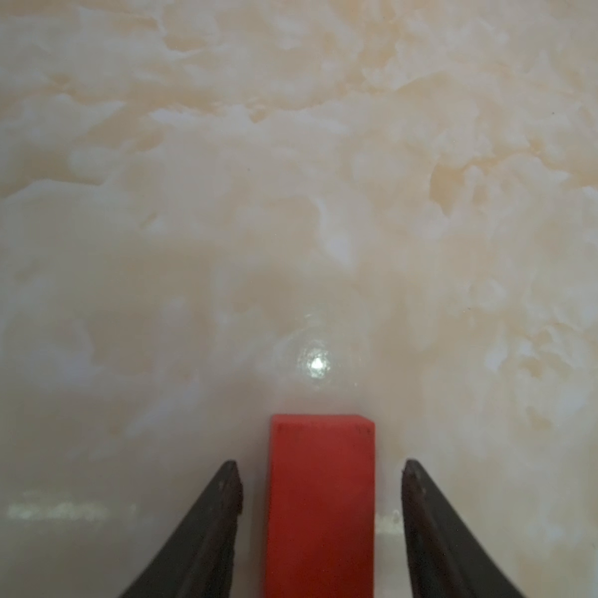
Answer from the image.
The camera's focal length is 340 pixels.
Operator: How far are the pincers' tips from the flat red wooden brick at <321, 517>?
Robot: 1.5 cm
